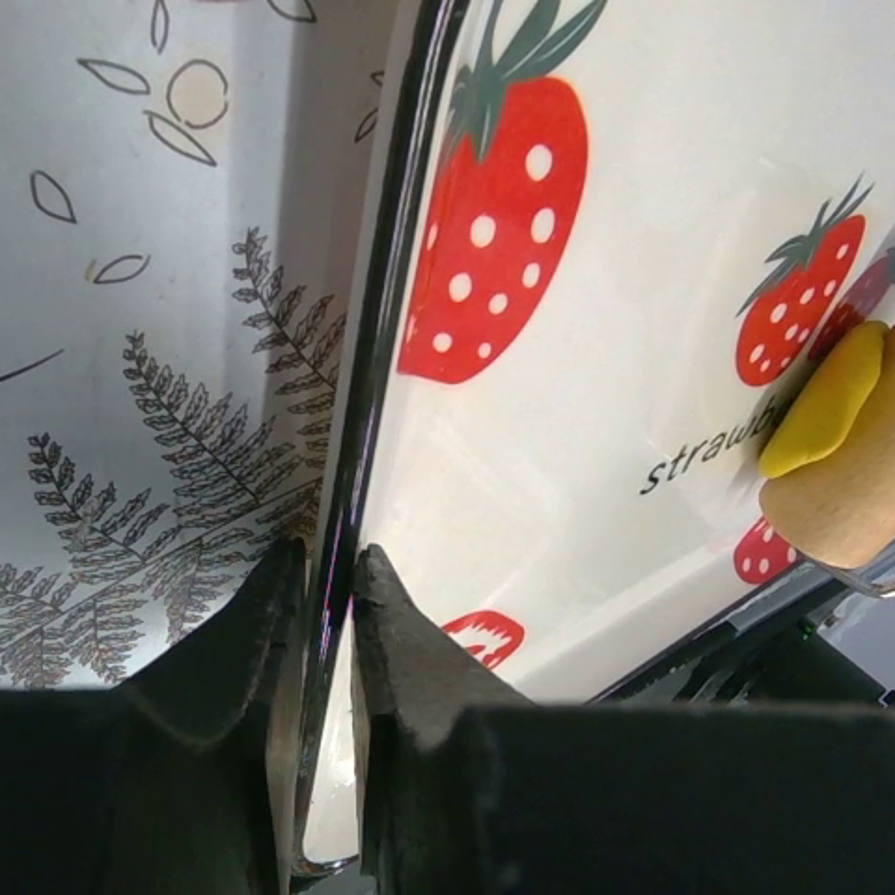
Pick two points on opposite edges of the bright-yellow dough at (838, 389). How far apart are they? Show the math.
Actual size: about 5.2 cm
Endpoints: (783, 474), (882, 325)
Size in pixels = sqrt((882 - 783)^2 + (474 - 325)^2) = 179 px
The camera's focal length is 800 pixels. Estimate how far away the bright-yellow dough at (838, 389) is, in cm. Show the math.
Distance = focal length * actual size / size in pixels = 800 * 5.2 / 179 = 23.2 cm
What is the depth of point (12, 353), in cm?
9.3
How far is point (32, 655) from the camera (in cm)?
12.7
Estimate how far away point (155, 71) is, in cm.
8.3
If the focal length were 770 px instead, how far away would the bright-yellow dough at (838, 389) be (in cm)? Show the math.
Distance = focal length * actual size / size in pixels = 770 * 5.2 / 179 = 22.4 cm
